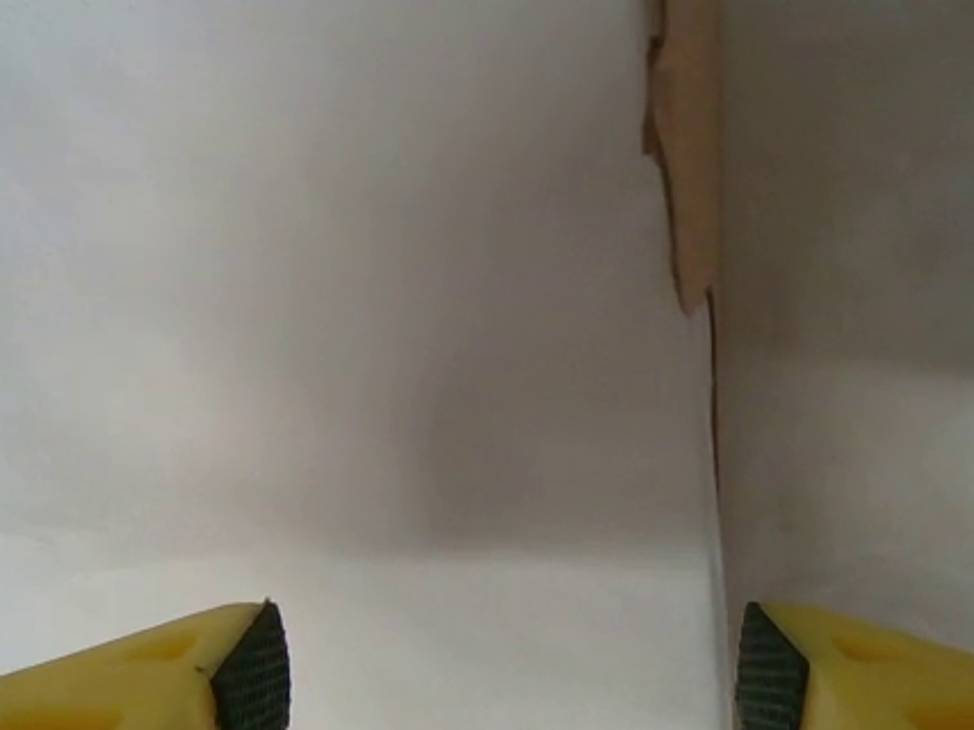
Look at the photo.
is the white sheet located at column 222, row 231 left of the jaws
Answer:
yes
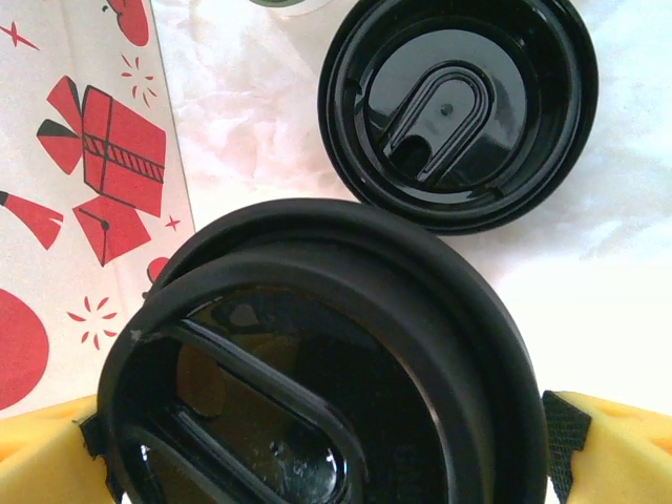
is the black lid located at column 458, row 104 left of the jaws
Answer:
no
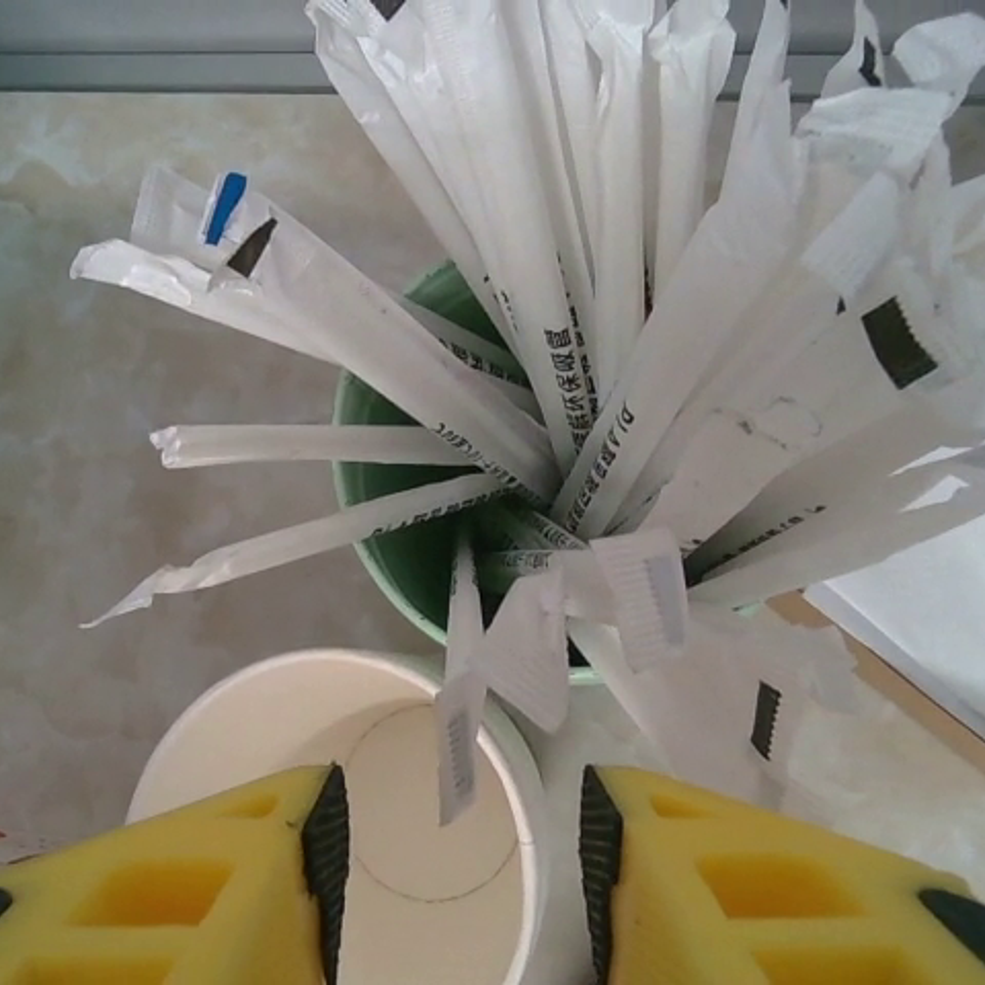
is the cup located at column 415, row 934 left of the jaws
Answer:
yes
